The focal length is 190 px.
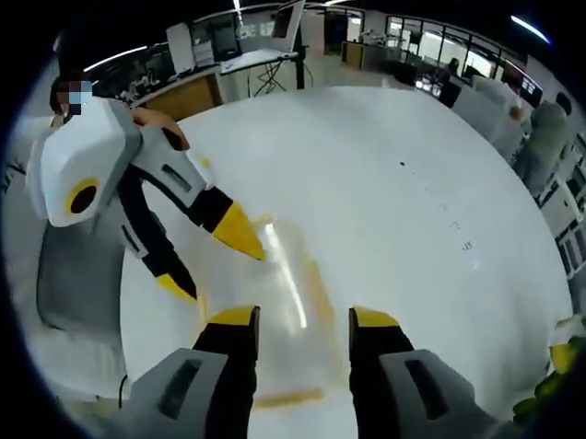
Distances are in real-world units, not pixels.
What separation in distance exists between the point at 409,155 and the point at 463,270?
27.2cm

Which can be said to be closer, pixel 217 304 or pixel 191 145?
pixel 217 304

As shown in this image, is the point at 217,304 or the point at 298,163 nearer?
the point at 217,304

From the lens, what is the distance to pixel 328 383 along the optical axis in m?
0.16

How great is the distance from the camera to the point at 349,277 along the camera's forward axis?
23.1 centimetres

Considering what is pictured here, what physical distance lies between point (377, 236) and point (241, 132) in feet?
1.30

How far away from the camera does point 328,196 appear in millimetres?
308

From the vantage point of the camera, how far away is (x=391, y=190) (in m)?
0.31

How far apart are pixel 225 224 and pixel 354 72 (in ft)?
15.80

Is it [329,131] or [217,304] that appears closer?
[217,304]

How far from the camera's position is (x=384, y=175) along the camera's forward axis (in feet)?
1.08

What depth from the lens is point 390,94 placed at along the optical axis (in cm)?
61.4

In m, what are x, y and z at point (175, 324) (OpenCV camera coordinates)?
(-0.163, 0.142, 0.204)

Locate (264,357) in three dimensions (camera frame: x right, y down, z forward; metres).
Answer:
(-0.034, 0.158, 0.182)

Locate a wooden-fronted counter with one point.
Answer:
(186, 97)

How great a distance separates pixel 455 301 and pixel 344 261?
0.608ft

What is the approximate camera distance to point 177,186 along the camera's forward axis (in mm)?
103

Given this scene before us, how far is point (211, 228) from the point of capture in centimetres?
12.1
